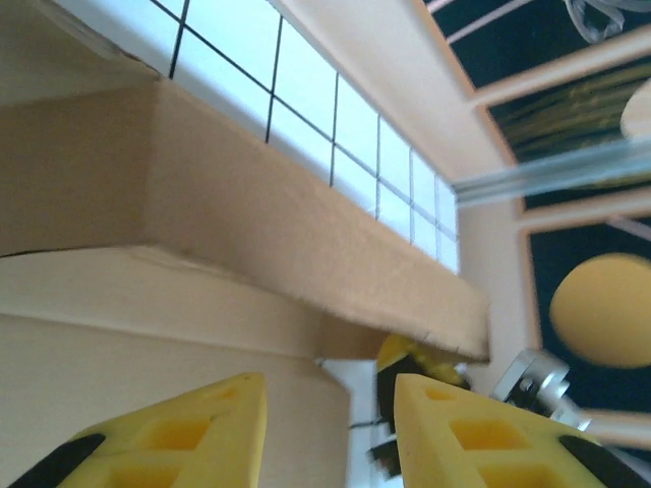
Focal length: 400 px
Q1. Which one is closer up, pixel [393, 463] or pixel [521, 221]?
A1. pixel [393, 463]

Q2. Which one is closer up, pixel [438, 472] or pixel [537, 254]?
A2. pixel [438, 472]

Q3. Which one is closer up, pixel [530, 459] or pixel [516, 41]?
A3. pixel [530, 459]

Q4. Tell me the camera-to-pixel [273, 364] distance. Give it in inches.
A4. 13.2 inches

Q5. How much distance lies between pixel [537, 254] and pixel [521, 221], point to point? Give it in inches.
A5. 2.9 inches

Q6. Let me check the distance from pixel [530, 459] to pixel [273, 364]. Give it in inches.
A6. 11.5 inches

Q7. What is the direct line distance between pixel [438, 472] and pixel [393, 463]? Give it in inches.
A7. 9.6 inches

